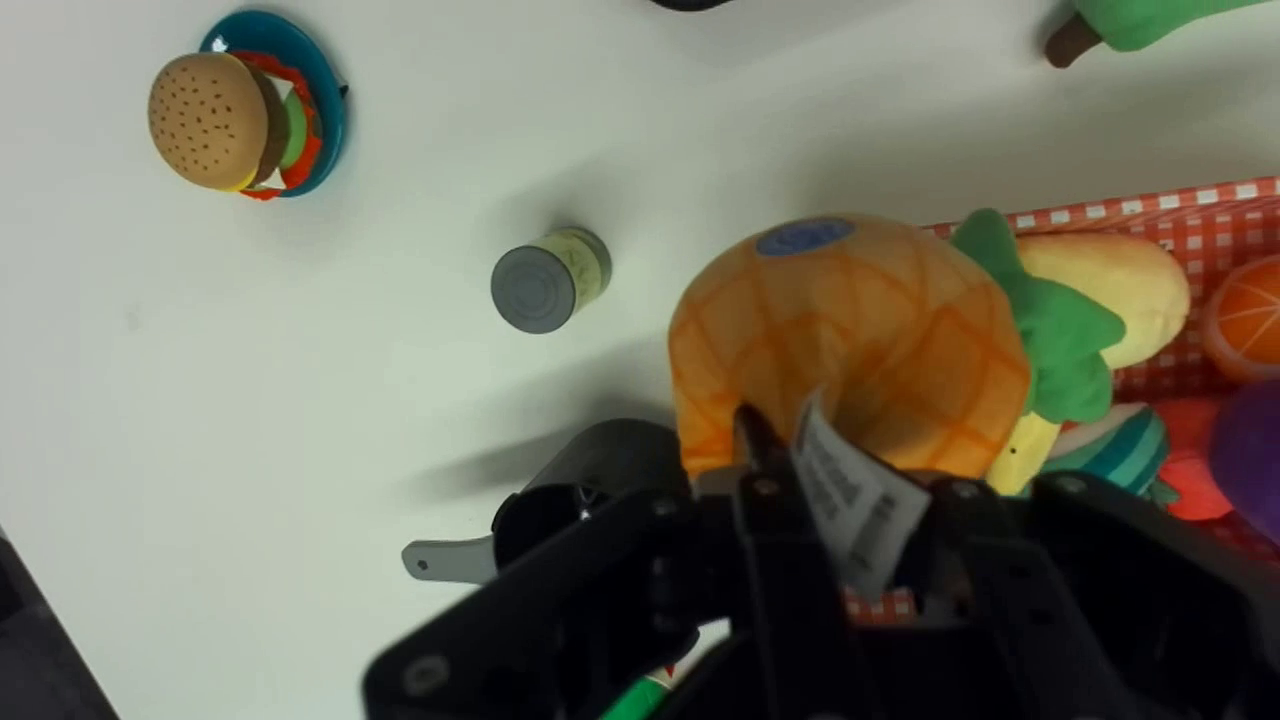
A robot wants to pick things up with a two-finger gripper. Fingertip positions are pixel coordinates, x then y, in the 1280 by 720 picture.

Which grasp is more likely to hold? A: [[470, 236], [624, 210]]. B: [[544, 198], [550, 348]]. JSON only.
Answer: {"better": "B", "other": "slips"}

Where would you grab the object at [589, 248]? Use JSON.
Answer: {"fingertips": [[520, 222], [588, 330]]}

